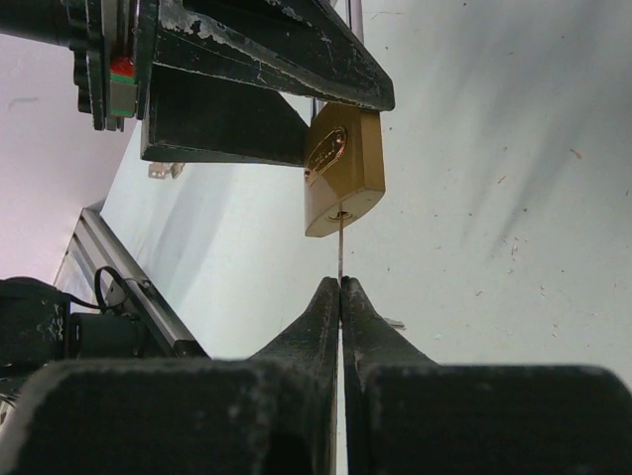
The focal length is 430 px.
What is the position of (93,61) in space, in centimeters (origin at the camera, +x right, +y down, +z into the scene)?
(-6.2, -5.0, 12.3)

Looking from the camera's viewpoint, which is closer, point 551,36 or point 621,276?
point 621,276

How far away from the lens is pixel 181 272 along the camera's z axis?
43.3 centimetres

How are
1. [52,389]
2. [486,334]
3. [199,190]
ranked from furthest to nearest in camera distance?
[199,190]
[486,334]
[52,389]

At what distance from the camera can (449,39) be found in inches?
10.55

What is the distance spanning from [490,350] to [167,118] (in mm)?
185

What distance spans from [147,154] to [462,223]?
6.45 inches

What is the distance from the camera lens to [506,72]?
0.236 meters

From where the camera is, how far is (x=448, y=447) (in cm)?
3.0

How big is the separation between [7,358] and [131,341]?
0.336ft

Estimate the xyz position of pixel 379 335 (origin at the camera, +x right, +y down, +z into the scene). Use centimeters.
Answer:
(1.4, 2.1, 9.3)

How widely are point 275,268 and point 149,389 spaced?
0.303m

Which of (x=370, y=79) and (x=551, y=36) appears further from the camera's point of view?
(x=551, y=36)

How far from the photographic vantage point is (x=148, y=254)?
48.7cm

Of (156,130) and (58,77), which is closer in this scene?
(156,130)

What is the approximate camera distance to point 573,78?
209mm

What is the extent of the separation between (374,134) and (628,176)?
0.412ft

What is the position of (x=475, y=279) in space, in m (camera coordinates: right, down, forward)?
(0.085, 0.023, 0.223)

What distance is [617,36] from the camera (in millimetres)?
199

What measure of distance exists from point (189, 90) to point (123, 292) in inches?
13.94

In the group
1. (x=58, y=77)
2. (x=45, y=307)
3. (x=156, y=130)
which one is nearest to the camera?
(x=156, y=130)

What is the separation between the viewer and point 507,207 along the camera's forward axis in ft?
0.720

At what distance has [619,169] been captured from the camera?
0.186 metres
